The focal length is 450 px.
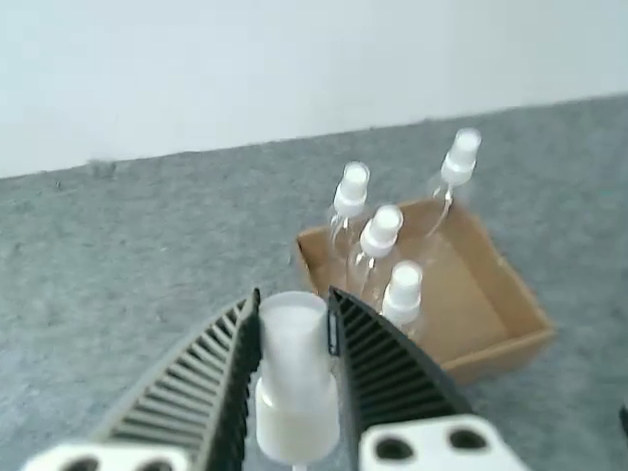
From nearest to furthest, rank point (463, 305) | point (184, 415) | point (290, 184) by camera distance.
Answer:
point (184, 415) → point (463, 305) → point (290, 184)

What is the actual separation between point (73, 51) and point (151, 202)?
0.169m

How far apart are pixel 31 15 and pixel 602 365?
57.3cm

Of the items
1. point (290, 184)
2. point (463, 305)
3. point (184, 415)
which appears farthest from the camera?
point (290, 184)

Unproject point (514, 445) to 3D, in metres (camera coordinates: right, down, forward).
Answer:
(0.141, 0.148, 0.321)

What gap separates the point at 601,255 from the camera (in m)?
0.402

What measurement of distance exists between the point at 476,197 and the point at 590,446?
8.84 inches

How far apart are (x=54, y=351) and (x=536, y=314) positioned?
381 millimetres

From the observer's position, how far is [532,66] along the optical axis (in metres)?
0.536

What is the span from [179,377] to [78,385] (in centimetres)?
31.7

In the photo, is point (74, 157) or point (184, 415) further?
point (74, 157)

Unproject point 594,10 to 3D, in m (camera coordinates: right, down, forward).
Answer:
(0.302, -0.242, 0.489)

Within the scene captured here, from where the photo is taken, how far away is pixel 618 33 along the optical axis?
51.6cm

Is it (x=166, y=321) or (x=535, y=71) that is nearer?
(x=166, y=321)

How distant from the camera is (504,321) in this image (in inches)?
14.55

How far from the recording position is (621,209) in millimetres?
427

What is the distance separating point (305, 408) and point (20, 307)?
1.188 ft

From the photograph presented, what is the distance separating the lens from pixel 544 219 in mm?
423

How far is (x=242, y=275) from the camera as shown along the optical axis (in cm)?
40.4

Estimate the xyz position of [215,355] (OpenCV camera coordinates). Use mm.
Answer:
(-22, 27, 101)

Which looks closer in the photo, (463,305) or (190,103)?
(463,305)

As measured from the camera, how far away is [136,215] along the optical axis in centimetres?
44.6

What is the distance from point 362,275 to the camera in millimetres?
400
